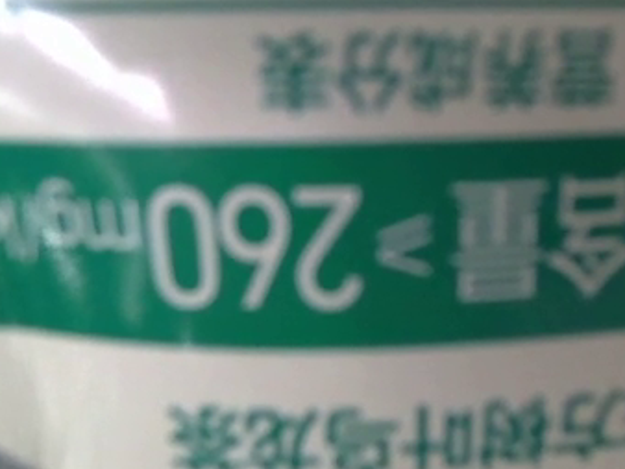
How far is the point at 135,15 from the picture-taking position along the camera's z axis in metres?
0.047

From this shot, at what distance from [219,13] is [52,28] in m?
0.011

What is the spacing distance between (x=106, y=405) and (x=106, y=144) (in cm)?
1.8

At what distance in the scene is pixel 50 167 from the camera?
0.050 m

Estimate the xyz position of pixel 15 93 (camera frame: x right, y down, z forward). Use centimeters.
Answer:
(-2.0, -0.9, 5.0)

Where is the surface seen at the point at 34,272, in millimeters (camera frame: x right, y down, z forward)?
(-19, 3, 52)

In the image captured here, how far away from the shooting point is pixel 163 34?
47 millimetres

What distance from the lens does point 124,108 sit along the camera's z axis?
1.90 inches

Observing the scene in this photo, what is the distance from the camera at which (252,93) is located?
4.7 centimetres

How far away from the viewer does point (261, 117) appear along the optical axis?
47 mm

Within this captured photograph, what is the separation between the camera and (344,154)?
0.152ft

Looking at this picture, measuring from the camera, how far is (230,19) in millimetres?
46

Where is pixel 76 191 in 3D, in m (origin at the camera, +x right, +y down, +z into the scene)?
(-0.016, -0.003, 0.050)

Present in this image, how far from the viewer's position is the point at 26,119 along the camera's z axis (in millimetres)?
50
